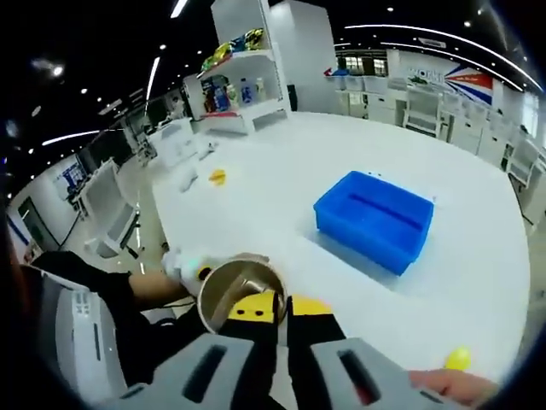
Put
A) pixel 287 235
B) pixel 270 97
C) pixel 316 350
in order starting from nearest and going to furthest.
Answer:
pixel 316 350
pixel 287 235
pixel 270 97

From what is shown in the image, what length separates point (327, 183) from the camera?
532 millimetres

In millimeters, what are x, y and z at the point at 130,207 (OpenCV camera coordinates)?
(-1273, 13, 1108)

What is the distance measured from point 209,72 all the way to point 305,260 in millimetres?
1407

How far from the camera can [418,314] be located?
0.676 ft

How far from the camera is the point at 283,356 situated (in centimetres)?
21.6

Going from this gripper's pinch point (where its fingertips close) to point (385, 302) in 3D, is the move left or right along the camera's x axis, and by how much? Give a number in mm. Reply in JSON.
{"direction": "right", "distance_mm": 172}

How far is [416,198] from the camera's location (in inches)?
12.44

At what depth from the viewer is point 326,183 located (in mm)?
533

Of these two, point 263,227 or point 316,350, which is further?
point 263,227

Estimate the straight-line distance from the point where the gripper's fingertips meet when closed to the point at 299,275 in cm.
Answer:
22.1

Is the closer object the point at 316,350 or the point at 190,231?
the point at 316,350

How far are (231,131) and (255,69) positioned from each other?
50.0 centimetres

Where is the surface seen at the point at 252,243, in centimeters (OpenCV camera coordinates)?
(-6.9, 9.0, 41.4)

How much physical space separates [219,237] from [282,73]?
112.8cm

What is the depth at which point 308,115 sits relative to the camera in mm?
1178

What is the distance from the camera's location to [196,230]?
1.594 feet

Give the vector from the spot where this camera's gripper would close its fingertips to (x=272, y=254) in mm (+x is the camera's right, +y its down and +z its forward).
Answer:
(-32, 52, 253)

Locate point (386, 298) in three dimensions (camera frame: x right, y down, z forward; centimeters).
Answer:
(18.8, 16.7, 25.3)

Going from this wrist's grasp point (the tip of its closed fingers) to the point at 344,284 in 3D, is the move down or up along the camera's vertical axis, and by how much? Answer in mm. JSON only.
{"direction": "down", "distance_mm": 90}

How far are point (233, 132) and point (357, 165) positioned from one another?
95.3 cm

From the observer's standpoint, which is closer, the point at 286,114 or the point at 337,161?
the point at 337,161

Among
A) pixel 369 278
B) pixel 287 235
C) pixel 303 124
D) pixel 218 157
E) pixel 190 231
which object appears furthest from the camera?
pixel 303 124

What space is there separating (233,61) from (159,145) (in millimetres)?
694

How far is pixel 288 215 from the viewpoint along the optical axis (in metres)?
0.46

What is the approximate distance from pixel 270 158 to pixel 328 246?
0.48 meters

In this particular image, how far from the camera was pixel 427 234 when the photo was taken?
31.9 centimetres
